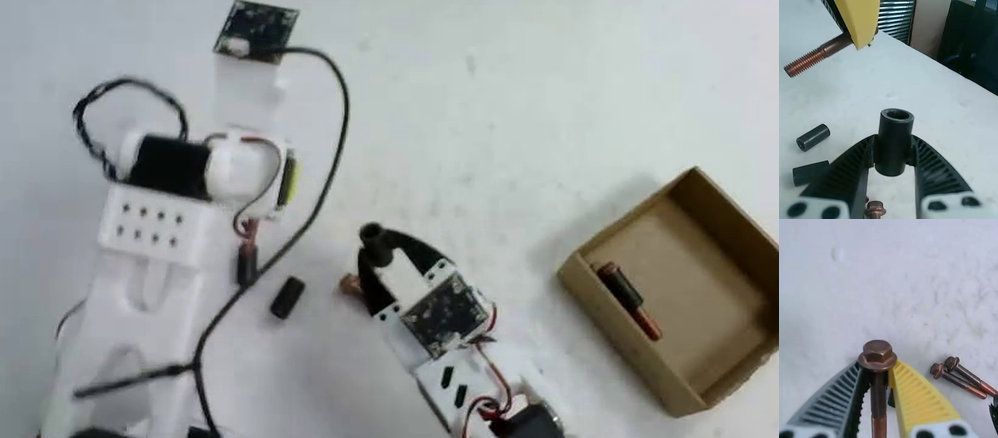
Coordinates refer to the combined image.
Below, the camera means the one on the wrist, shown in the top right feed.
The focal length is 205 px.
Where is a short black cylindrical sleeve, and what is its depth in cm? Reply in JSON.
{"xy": [897, 122], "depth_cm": 11.6}
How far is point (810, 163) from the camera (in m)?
0.225
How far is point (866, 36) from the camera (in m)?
0.139
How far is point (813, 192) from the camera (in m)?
0.082
